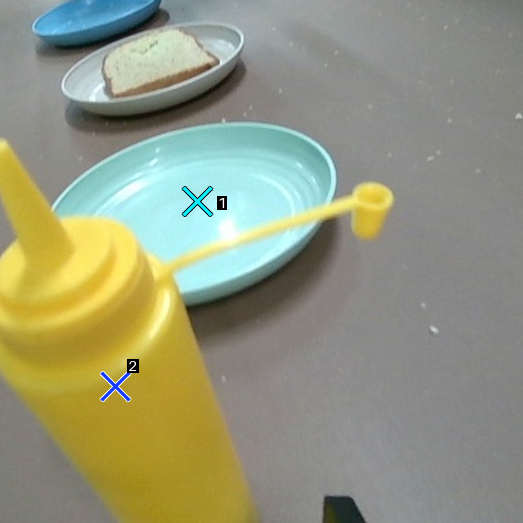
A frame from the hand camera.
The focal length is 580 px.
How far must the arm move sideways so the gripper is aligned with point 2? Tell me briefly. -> Measured left/right from the fingertips, point 2 sits 0.3 inches left.
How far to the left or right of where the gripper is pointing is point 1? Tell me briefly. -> The lateral move that lines the hand up with point 1 is 0.4 inches right.
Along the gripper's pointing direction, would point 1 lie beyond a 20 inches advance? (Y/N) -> N.
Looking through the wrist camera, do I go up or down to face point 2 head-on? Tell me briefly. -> In the wrist camera frame, the gripper points at point 2 by going up.
